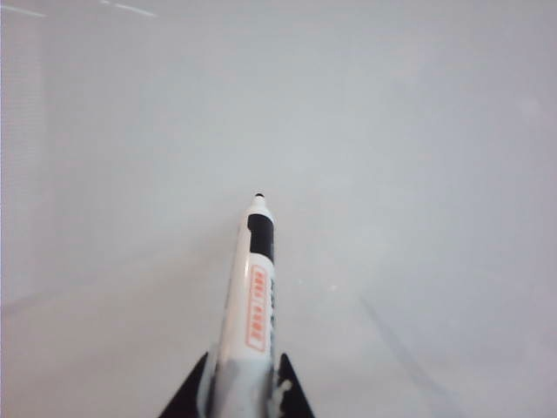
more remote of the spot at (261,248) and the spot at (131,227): The spot at (131,227)
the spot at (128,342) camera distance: 31.4cm
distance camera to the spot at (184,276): 27.3cm
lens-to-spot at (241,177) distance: 23.8cm
